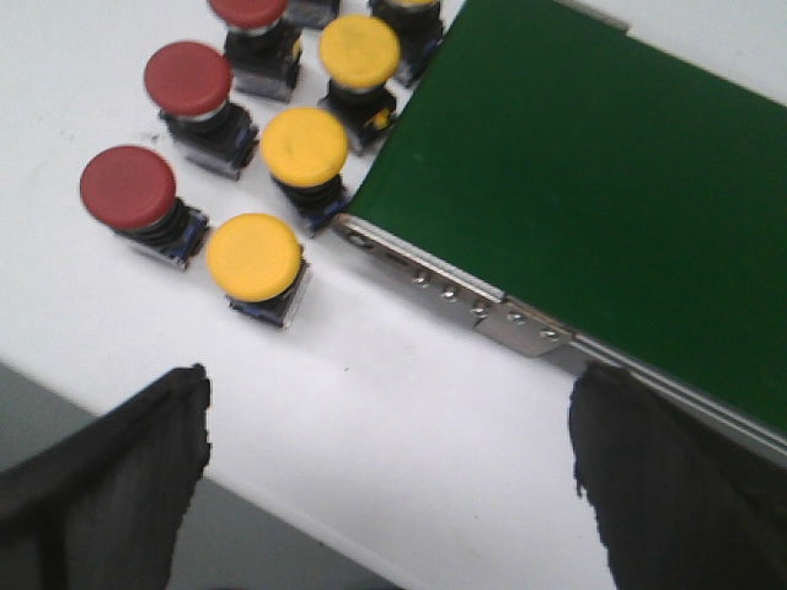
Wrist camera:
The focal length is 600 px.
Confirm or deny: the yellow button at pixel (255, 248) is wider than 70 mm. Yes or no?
no
